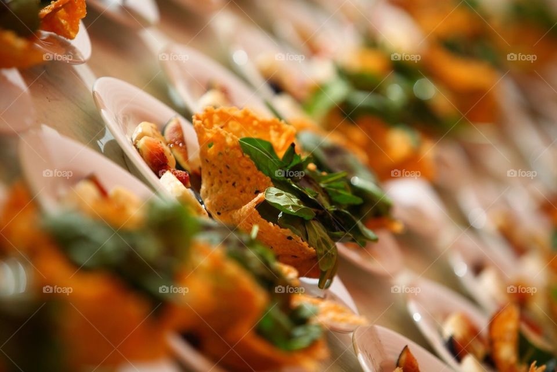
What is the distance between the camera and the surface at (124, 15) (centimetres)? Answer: 29.2 centimetres
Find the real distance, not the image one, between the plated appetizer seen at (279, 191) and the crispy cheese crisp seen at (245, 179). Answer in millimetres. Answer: 14 millimetres
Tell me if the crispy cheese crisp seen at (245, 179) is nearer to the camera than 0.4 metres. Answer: Yes
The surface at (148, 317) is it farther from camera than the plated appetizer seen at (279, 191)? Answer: No
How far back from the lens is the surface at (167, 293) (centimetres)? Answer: 17.5 centimetres
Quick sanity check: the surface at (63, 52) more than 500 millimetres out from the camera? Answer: No
